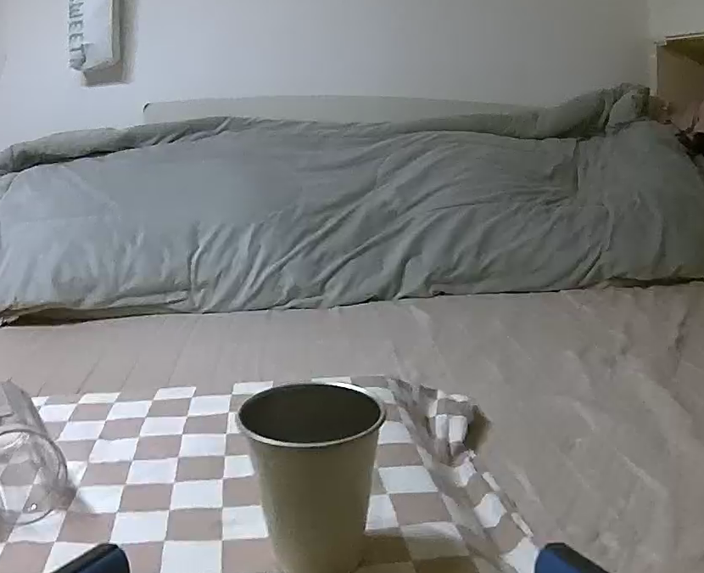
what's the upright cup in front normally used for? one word Drinking
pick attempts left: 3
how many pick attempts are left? 3 attempts left
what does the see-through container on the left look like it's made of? It looks like clear plastic or glass.
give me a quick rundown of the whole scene A cup stands on a checkered cloth in the foreground, with a clear container at the left edge. Behind them is a beige surface and a wrinkled grey-green cover in front of a pale wall. Two dark blue tips, likely the gripper's, poke in at the bottom.
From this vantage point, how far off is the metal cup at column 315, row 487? Seen from the camera, the metal cup at column 315, row 487 lies at a depth of 0.32 m.
